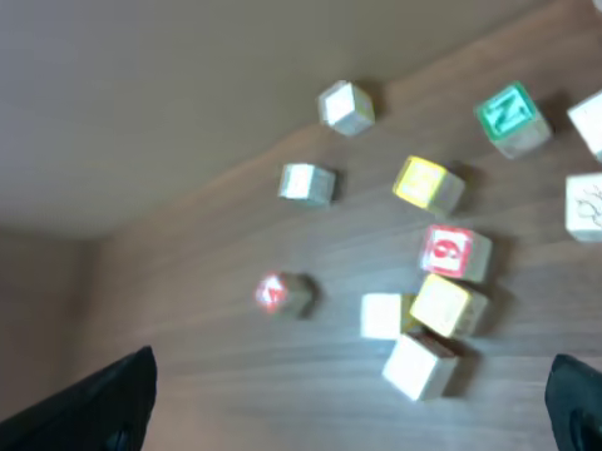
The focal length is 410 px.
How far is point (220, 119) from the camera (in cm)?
40.6
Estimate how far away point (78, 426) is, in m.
0.069
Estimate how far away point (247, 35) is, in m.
0.303
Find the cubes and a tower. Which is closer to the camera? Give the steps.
Cubes: at (420, 184), depth ≈ 27.8 cm
Tower: at (457, 251), depth ≈ 24.9 cm
Compare the depths: 24.9 < 27.8
Answer: tower
